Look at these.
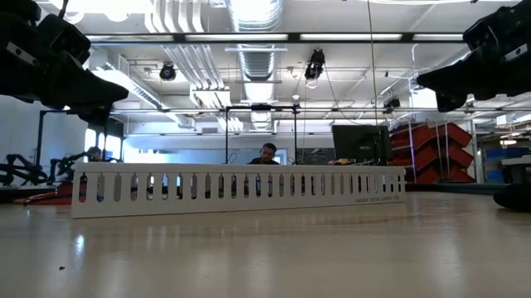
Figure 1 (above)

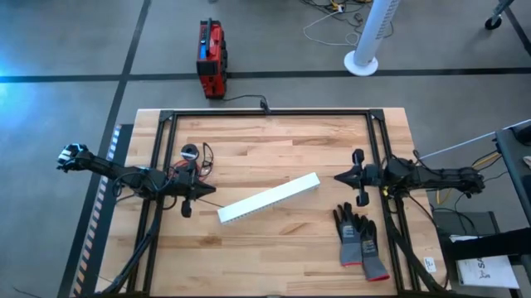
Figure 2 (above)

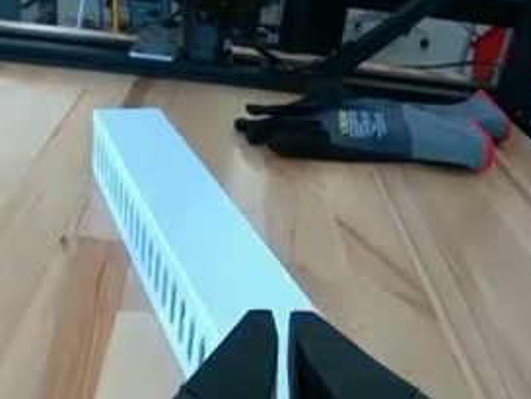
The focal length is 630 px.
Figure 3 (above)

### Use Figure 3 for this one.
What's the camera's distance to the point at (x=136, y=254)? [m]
0.364 meters

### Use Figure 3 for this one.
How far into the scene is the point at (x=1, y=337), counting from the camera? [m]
0.303 meters

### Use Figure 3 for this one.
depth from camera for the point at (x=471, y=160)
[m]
0.581 meters

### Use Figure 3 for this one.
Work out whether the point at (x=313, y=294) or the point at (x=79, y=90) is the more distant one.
the point at (x=79, y=90)

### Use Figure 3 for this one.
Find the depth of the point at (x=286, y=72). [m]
0.717 meters

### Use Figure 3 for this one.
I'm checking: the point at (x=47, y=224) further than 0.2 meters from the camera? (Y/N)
Y

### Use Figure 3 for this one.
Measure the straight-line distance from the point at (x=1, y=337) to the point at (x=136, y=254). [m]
0.091 meters

